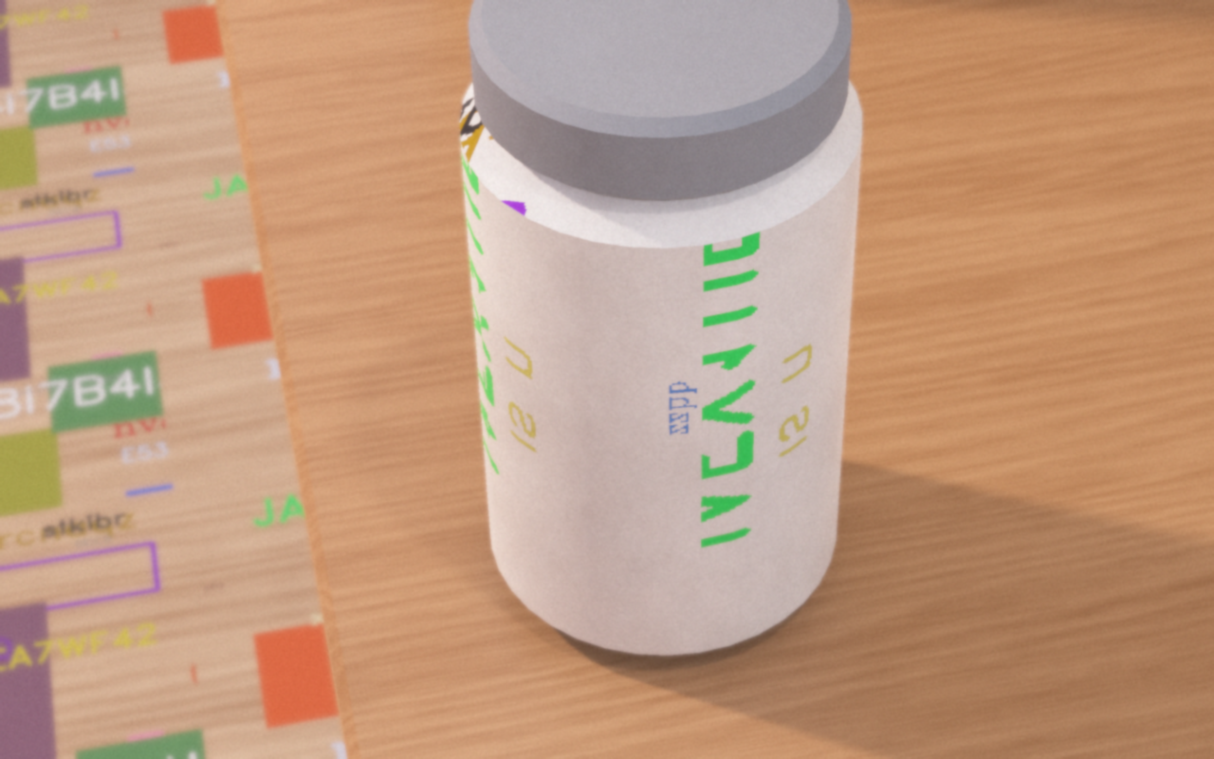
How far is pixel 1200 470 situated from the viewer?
453 millimetres

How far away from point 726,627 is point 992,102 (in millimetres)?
170

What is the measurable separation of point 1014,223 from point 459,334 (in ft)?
0.382

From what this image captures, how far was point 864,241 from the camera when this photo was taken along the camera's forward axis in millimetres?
502

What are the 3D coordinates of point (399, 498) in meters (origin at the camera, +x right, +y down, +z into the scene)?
(-0.038, 0.022, 0.451)

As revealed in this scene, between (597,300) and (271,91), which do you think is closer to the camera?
(597,300)

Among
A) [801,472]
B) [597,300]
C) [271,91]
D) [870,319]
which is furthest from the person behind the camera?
[271,91]

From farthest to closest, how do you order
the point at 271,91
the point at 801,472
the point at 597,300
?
the point at 271,91, the point at 801,472, the point at 597,300

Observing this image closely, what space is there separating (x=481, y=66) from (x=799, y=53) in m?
0.046

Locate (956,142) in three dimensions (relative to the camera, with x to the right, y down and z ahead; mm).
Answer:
(74, -50, 524)

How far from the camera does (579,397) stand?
378mm

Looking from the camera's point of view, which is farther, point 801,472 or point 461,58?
point 461,58

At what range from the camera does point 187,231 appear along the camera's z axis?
5.892 feet

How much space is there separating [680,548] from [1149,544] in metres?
0.095

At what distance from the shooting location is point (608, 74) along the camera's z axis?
0.351m

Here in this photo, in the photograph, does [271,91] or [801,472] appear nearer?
[801,472]

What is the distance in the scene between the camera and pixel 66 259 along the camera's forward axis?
1.775m

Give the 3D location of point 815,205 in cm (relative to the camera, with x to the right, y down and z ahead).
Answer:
(3.0, -2.5, 36.1)

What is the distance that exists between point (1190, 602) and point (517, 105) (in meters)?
0.159

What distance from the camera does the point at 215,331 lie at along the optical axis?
1.716m

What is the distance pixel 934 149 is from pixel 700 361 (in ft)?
0.556

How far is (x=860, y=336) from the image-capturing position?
18.93 inches

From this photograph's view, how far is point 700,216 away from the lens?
0.354 meters
